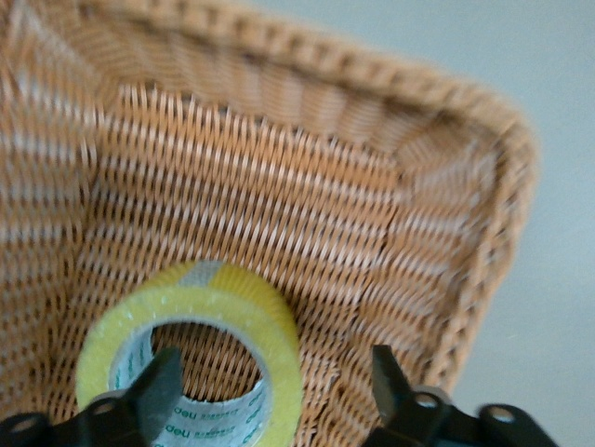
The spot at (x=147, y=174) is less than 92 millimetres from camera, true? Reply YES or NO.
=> NO
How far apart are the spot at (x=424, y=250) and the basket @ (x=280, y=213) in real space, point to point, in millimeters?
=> 83
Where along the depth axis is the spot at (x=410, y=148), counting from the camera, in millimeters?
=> 195
